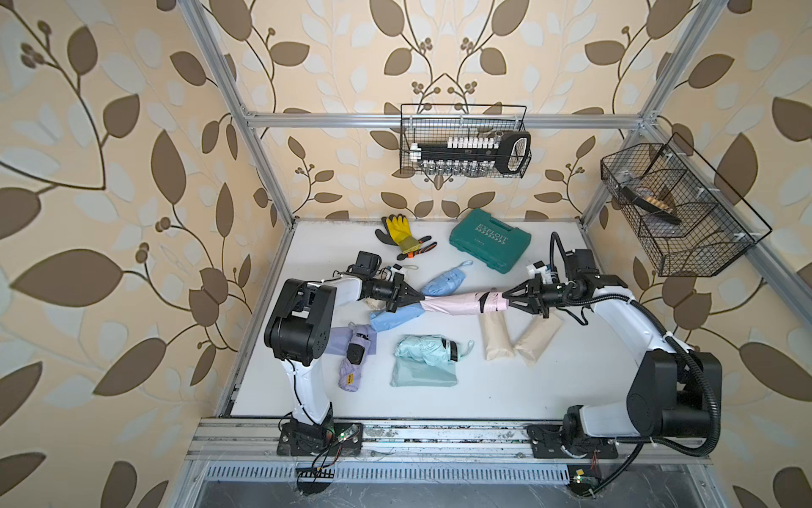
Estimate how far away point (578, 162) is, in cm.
106.6
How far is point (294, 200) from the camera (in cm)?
120.0
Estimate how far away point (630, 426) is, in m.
0.504
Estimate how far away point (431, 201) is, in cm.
120.2
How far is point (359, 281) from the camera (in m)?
0.742
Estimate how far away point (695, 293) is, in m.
0.785
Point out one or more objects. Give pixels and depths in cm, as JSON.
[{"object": "green plastic tool case", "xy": [476, 234], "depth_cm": 112.5}, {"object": "orange black pliers", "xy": [401, 256], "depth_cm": 110.6}, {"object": "black socket set holder", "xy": [507, 152], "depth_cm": 85.3}, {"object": "tool in right basket", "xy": [649, 204], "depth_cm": 75.2}, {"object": "yellow black work glove", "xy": [396, 231], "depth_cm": 115.9}]
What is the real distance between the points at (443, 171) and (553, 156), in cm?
41.4
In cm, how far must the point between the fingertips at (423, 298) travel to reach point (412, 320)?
10.3
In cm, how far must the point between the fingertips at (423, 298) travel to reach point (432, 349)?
14.4
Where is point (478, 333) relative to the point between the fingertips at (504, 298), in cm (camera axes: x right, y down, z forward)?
-4.9, 12.3, 11.2
